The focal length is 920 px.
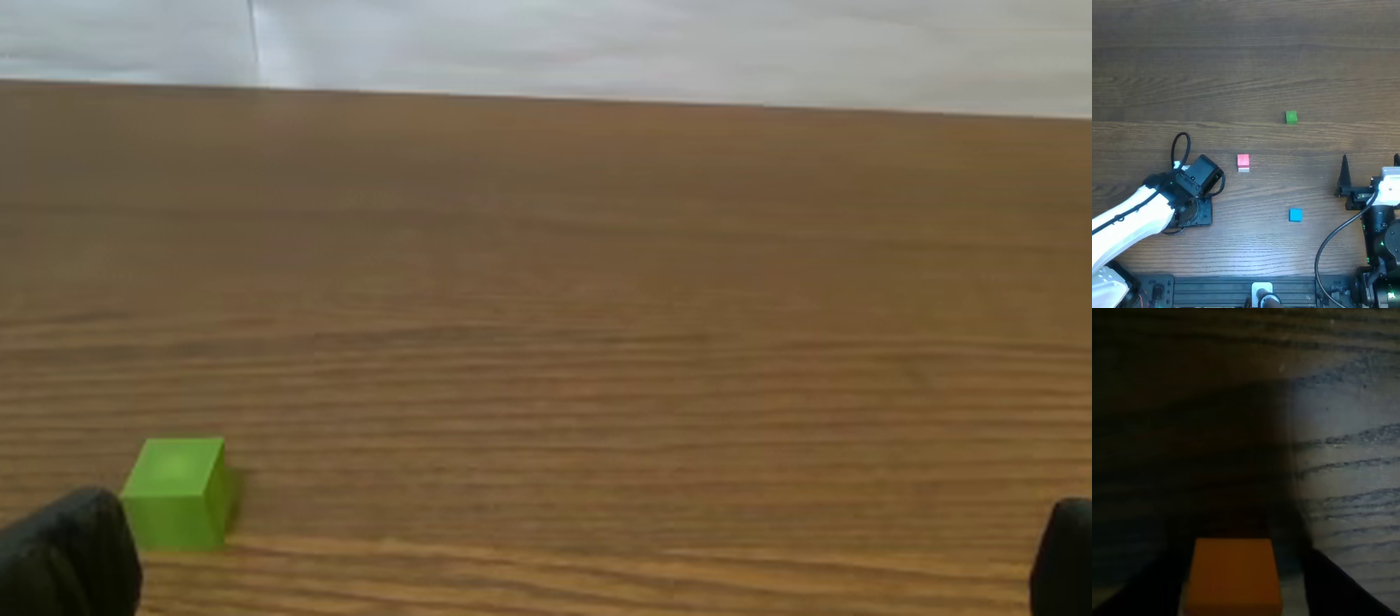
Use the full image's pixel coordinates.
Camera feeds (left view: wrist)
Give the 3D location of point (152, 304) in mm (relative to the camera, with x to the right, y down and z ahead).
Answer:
(-181, -2, 431)

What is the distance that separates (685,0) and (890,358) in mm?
300

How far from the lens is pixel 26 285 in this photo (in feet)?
1.455

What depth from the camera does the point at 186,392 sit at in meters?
0.382

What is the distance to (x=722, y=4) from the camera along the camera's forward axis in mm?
590

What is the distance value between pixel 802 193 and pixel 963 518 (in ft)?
0.797

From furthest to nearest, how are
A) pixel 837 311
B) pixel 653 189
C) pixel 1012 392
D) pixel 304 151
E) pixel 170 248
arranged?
1. pixel 304 151
2. pixel 653 189
3. pixel 170 248
4. pixel 837 311
5. pixel 1012 392

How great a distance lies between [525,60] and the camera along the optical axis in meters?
0.621

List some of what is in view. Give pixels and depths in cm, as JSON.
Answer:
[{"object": "green cube", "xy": [181, 493], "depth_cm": 30.4}, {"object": "table", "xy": [813, 311], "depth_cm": 42.8}]

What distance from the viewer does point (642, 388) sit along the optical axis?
382 mm

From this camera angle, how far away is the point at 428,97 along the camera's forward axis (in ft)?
2.072

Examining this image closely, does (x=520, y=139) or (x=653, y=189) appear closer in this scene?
(x=653, y=189)

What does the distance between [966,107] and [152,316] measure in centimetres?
52.9

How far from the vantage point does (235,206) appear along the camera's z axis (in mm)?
505

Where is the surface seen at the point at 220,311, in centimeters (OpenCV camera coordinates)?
(-14.9, 0.1, 42.7)

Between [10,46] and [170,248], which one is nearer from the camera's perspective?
[170,248]

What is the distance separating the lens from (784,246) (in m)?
0.475

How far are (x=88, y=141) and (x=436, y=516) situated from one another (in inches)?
15.15
